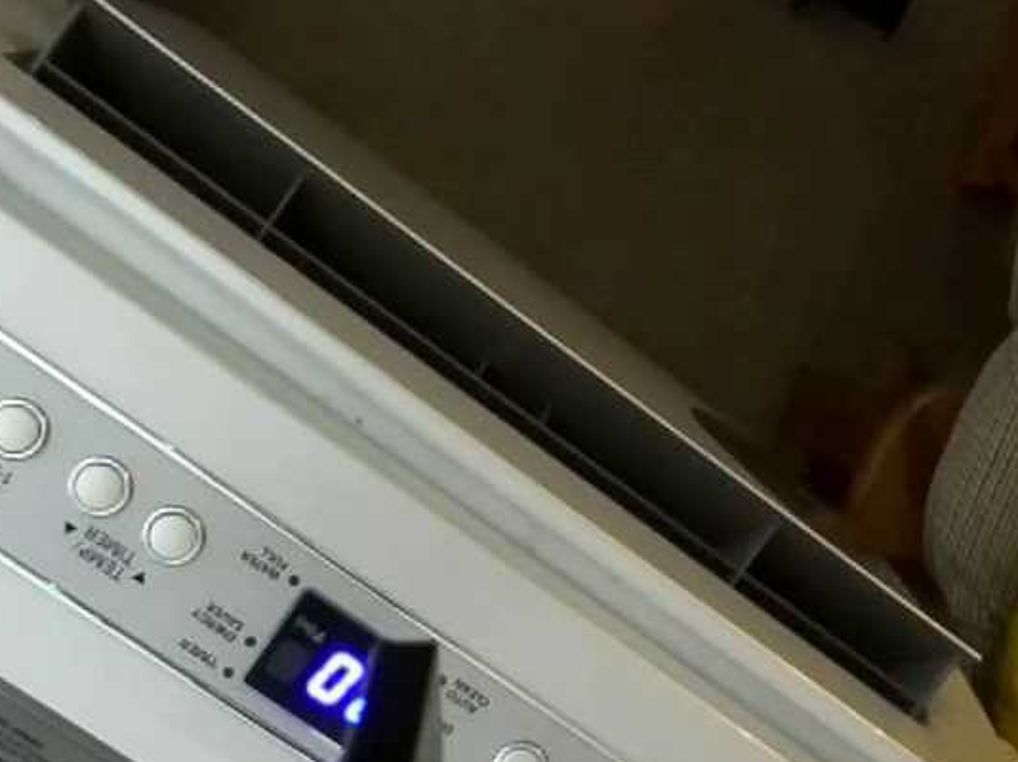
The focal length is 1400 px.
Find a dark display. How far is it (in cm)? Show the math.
Pixel: (309, 673)
Endpoints: (292, 715), (354, 621)
Span in the image = sqrt((354 - 292)^2 + (715 - 621)^2) = 113 px
Actual span: about 3.0 cm
Depth = focal length * actual span / span in the image = 1400 * 3.0 / 113 = 37.2 cm
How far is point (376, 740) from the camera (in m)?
0.134
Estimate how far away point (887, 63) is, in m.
1.167
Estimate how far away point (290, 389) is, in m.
0.380
